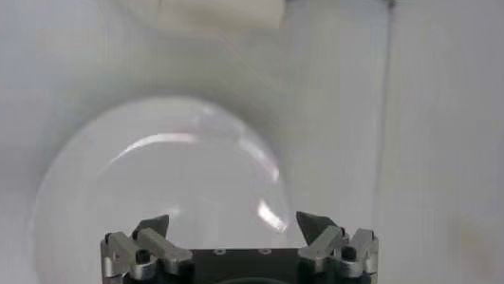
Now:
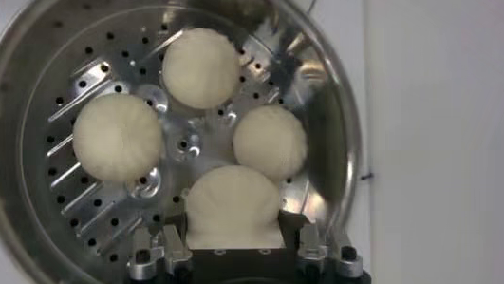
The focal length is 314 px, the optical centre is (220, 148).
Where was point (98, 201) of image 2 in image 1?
out of view
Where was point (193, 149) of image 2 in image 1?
out of view
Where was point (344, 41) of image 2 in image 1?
out of view
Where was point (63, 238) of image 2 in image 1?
out of view
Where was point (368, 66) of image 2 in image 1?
out of view
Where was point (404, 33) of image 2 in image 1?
out of view
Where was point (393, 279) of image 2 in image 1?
[405, 98]
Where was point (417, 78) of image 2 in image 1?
out of view
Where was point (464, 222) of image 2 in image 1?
[492, 13]
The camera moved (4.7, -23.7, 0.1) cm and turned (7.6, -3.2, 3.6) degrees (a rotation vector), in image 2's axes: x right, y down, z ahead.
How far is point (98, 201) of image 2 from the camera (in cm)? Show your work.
In image 1: out of view, so can't triangulate
Depth ≈ 27.7 cm
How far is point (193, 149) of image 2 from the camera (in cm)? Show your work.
In image 1: out of view, so can't triangulate
Depth ≈ 30.5 cm
